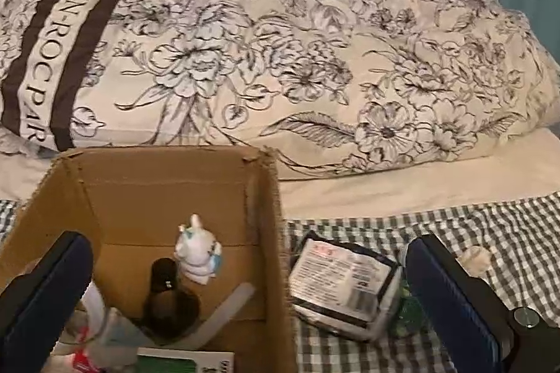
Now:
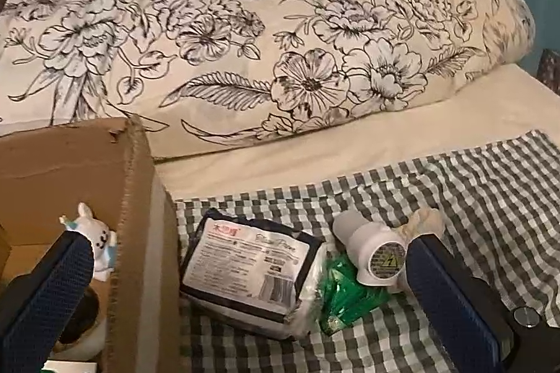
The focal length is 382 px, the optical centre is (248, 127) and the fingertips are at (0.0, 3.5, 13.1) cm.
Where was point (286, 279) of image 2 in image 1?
[370, 292]
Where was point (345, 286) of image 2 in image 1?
[412, 302]
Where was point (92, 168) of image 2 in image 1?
[213, 186]
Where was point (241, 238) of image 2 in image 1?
[335, 257]
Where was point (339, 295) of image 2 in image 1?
[406, 309]
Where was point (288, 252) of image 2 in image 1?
[373, 271]
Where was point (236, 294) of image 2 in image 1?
[327, 302]
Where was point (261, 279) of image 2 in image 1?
[349, 292]
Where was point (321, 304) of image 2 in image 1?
[391, 315]
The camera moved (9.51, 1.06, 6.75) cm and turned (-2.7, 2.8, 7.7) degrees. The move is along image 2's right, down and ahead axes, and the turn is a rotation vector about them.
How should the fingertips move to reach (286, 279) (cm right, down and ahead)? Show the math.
Same point in image 1: (370, 292)
Lens distortion: too large to triangulate
Depth ≈ 29.3 cm
Right of the camera ≈ 3.2 cm
Down from the camera ≈ 12.3 cm
From the fingertips = (right, down, depth) - fingertips = (3.2, 12.3, 29.3) - (0.0, 3.5, 13.1) = (3.2, 8.8, 16.2) cm
If I closed now, would that point be between the fingertips? no
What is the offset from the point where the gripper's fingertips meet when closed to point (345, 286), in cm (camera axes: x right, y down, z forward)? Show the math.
Same point in image 1: (412, 302)
Lens distortion: too large to triangulate
Depth ≈ 28.8 cm
Right of the camera ≈ 8.1 cm
Down from the camera ≈ 13.1 cm
From the fingertips = (right, down, depth) - fingertips = (8.1, 13.1, 28.8) - (0.0, 3.5, 13.1) = (8.1, 9.6, 15.7) cm
If I closed now, would that point be between the fingertips? no
